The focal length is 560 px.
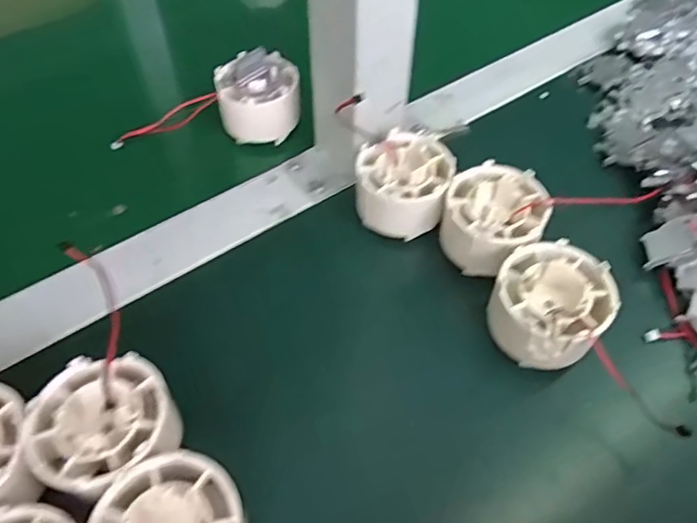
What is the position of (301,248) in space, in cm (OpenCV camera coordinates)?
(-2.7, -0.8, 31.8)

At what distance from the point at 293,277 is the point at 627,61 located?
0.295m

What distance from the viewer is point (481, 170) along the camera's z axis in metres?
0.299

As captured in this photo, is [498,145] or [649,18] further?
[649,18]

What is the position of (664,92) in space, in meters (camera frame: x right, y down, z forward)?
(0.219, -0.117, 0.383)

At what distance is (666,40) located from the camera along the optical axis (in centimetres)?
41.1

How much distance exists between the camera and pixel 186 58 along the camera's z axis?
0.688m

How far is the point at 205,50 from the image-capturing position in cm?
69.0

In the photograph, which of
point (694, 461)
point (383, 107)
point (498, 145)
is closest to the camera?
point (694, 461)

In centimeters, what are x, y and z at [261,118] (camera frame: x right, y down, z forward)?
(-5.5, -9.1, 35.3)

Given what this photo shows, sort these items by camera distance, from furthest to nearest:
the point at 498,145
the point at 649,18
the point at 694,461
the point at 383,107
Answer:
the point at 649,18
the point at 498,145
the point at 383,107
the point at 694,461

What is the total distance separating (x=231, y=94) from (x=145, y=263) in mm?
122

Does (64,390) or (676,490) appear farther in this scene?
(676,490)

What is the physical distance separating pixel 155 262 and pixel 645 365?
261 mm

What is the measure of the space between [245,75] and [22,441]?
0.782 ft

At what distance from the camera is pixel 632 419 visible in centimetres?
27.5

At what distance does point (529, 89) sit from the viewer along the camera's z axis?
406mm

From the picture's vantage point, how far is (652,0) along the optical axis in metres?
0.469

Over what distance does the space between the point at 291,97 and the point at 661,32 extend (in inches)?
11.18

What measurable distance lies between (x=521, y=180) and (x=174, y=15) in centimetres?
53.5

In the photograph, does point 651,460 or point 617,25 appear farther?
point 617,25

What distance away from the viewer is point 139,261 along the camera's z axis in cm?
29.9

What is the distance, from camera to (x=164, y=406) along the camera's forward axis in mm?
226
